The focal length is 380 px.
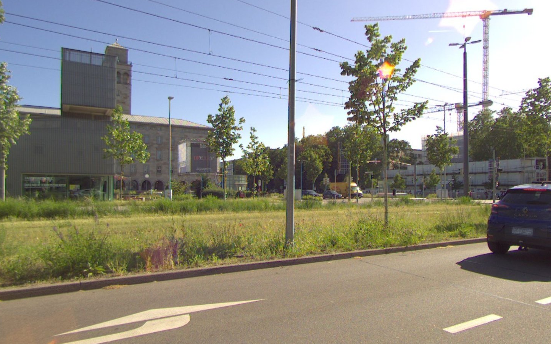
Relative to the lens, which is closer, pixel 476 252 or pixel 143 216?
pixel 476 252

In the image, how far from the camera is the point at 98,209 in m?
14.8

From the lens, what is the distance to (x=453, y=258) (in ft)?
24.7

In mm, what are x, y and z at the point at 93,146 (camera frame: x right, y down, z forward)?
(-16769, -2275, 33680)

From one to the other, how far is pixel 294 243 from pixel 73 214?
32.6 feet

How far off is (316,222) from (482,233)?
4.48m

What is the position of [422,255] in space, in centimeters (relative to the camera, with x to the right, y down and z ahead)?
(299, 164, 778)

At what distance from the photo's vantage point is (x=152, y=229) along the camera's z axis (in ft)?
32.4

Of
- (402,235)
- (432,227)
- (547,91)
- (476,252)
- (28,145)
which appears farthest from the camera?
(28,145)

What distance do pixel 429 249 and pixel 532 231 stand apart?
191 centimetres

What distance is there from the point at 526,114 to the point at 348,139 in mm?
11006

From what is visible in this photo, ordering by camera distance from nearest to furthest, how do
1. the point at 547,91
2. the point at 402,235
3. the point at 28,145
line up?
the point at 402,235
the point at 547,91
the point at 28,145

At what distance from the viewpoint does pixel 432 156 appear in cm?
3212

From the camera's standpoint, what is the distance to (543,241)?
7185 millimetres

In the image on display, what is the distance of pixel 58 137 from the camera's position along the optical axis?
1272 inches

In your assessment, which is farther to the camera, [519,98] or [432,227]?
[519,98]

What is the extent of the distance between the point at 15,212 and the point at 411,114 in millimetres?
13981

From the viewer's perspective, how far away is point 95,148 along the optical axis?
33845 mm

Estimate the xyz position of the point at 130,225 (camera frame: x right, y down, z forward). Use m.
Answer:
(-4.31, 1.53, 10.91)

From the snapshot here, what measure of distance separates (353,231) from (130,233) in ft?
18.5

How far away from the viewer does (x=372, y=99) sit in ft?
37.5

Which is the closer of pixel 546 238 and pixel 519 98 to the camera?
pixel 546 238

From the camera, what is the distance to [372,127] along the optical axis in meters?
11.3
